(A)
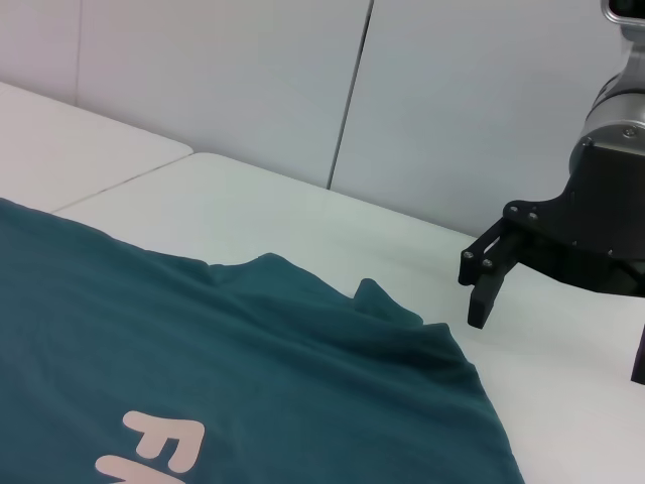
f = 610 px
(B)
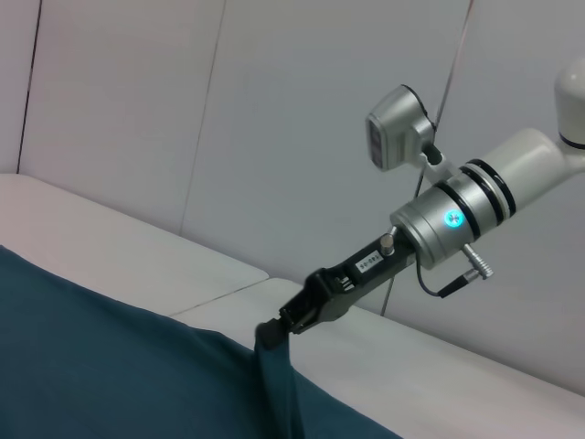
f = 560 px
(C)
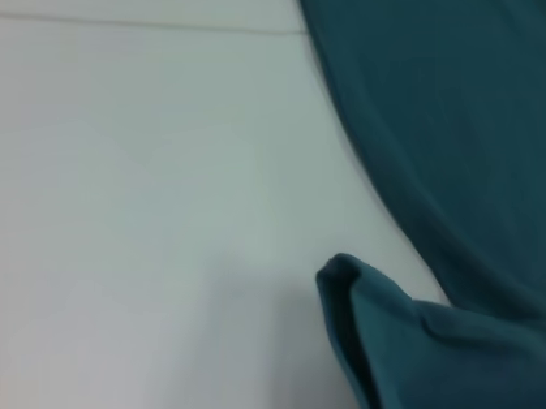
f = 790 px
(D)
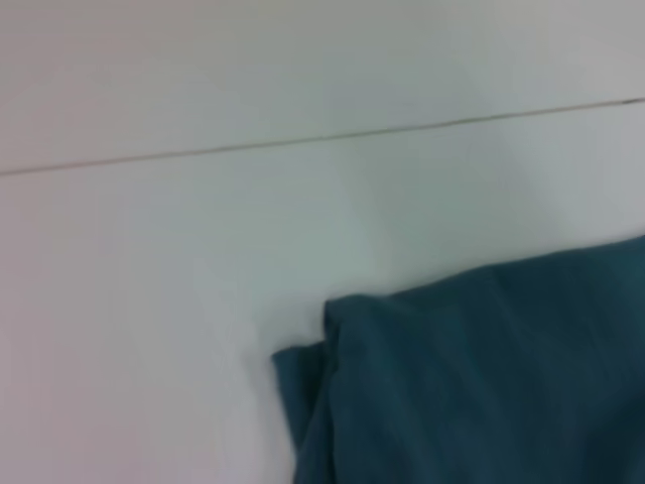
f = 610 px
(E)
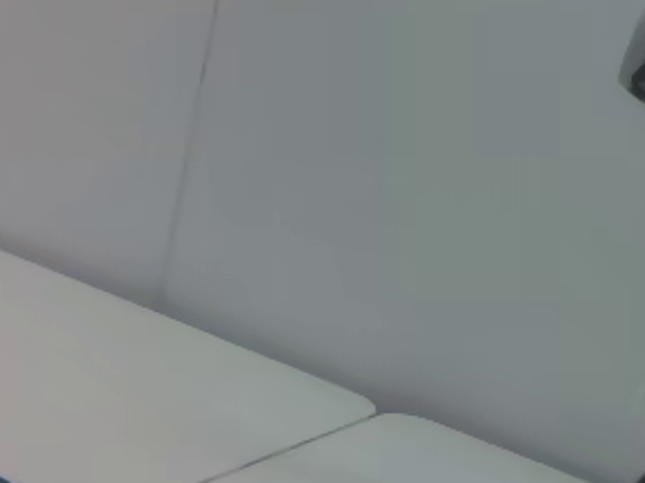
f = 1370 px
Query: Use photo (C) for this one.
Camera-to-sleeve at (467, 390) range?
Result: 285 mm
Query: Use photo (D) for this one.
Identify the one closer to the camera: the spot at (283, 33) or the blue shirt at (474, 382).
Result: the blue shirt at (474, 382)
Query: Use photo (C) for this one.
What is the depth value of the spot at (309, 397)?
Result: 270 mm
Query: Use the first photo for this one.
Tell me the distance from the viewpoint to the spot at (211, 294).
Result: 477 mm
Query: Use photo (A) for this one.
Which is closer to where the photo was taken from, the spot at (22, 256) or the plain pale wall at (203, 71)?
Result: the spot at (22, 256)
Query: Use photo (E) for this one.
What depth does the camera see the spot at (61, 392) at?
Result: 784 mm
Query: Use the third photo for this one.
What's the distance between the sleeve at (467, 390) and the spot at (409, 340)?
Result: 25 mm
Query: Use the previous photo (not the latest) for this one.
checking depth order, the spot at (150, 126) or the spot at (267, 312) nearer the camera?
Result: the spot at (267, 312)
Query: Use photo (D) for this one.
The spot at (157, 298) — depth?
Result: 287 mm
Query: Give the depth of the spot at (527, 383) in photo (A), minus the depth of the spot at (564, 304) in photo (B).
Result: -256 mm
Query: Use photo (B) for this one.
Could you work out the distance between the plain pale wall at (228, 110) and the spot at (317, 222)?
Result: 239 mm
